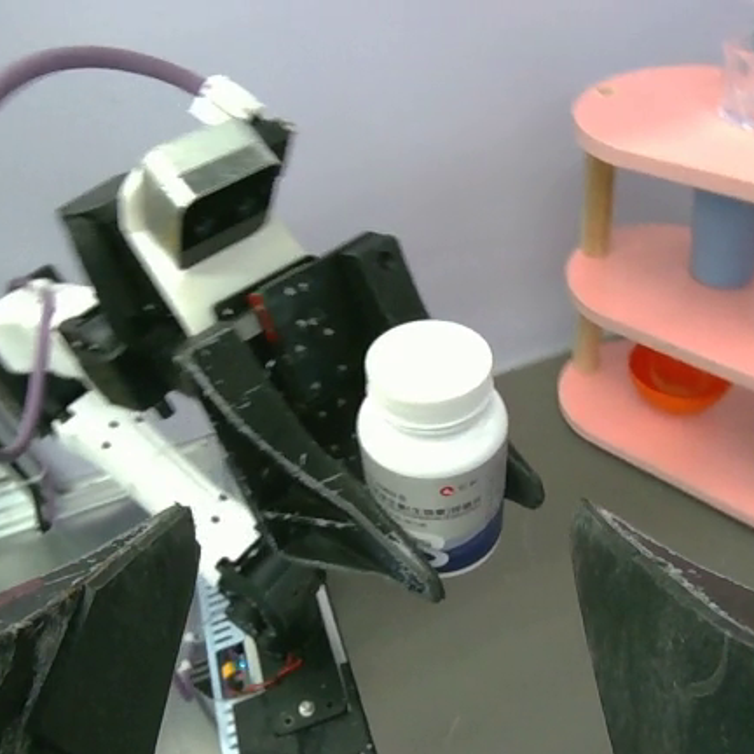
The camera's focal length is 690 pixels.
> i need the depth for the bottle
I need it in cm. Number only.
21.1
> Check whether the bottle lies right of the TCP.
yes
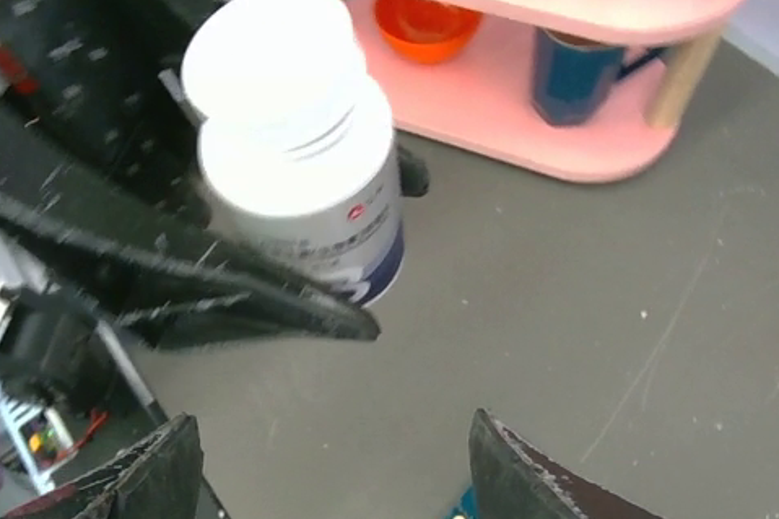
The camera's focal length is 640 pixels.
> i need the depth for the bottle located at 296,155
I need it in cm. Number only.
14.6
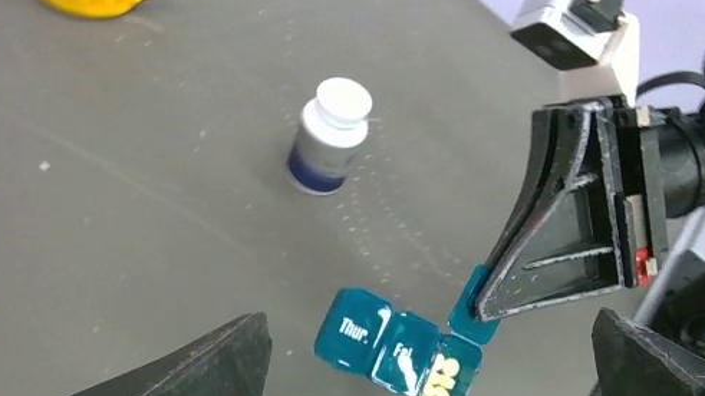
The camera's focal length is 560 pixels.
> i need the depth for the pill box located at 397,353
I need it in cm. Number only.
28.1
